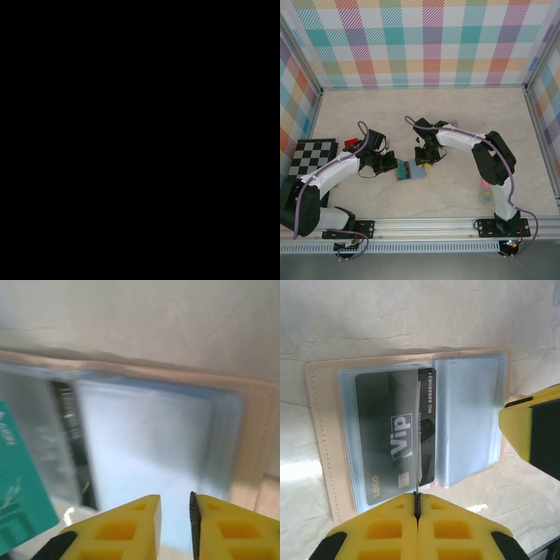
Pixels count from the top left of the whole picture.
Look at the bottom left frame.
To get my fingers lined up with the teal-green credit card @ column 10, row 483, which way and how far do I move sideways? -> Left 3.2 in
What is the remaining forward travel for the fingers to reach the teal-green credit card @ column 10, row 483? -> 0.8 in
